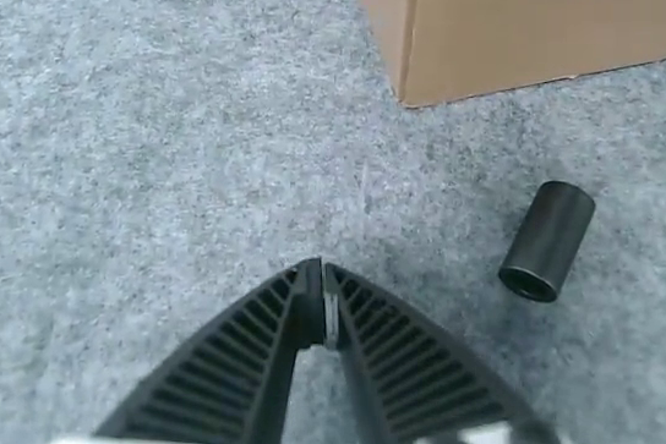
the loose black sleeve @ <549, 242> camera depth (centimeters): 16
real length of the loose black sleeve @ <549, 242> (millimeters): 37
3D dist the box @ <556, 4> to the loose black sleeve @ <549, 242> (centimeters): 7
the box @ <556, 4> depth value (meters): 0.17
